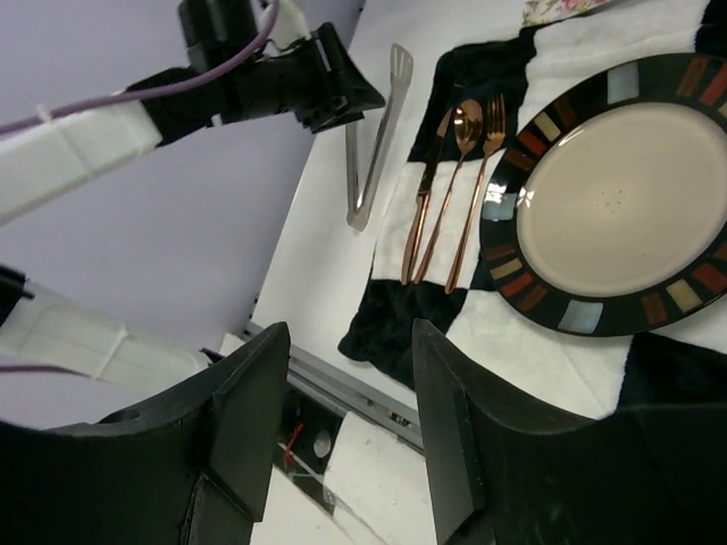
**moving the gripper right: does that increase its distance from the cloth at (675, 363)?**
nope

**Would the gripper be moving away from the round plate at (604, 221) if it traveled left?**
yep

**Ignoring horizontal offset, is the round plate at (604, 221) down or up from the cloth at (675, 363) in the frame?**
up

